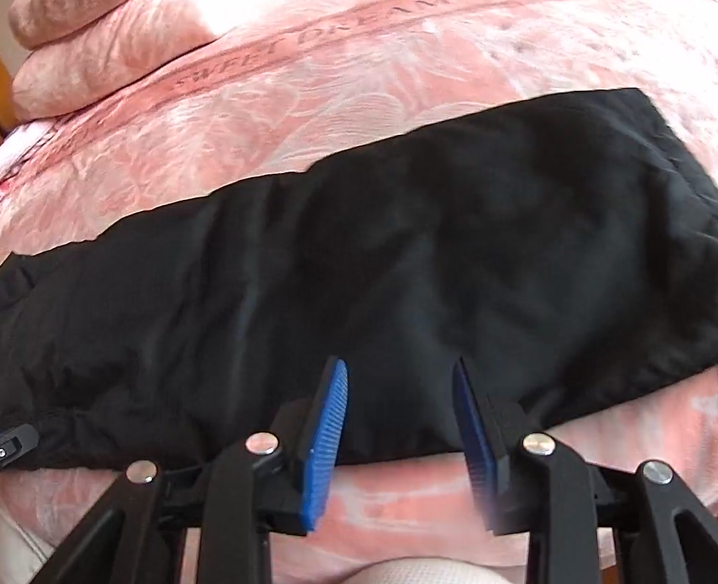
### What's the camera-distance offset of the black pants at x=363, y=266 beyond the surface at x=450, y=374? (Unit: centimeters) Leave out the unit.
4.5

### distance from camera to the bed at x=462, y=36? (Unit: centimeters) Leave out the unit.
34.7

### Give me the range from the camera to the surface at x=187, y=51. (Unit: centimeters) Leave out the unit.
58.8

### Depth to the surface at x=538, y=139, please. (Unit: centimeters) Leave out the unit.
21.3

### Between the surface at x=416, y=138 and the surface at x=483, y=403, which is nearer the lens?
surface at x=483, y=403

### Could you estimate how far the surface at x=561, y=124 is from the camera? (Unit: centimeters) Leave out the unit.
21.1

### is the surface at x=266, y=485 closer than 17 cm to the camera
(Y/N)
Y

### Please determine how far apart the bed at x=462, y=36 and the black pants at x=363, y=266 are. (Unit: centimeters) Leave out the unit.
30.4

